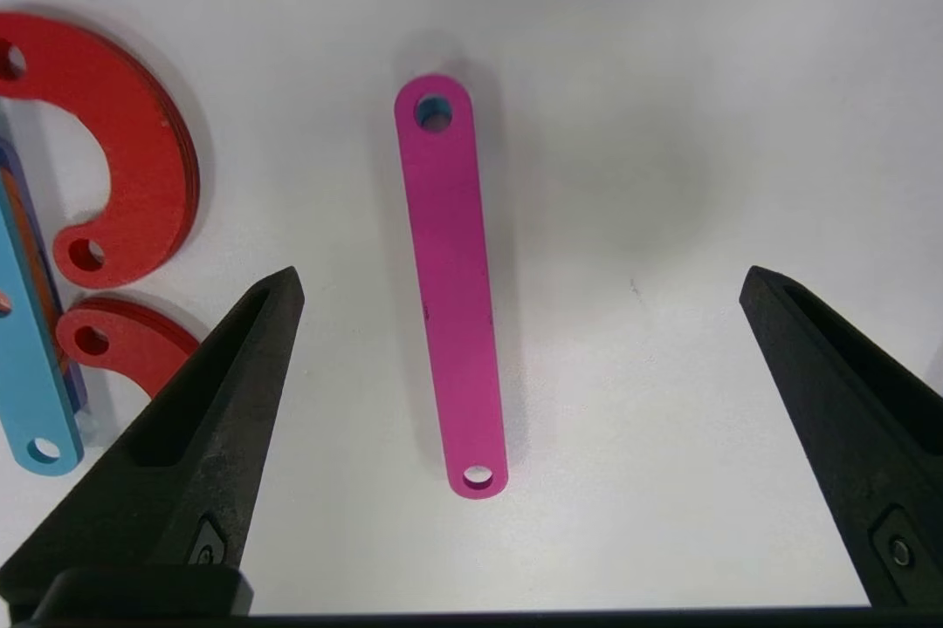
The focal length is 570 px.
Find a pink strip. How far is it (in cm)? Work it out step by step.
Position in the image: (451, 288)
Endpoints: (428, 74), (482, 498)
Size in pixels = sqrt((482 - 428)**2 + (498 - 74)**2) = 427 px
Actual size ~ 13.1 cm
Distance = focal length * actual size / size in pixels = 570 * 13.1 / 427 = 17.5 cm
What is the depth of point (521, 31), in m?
0.144
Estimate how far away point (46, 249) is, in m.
0.164
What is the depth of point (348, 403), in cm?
18.5
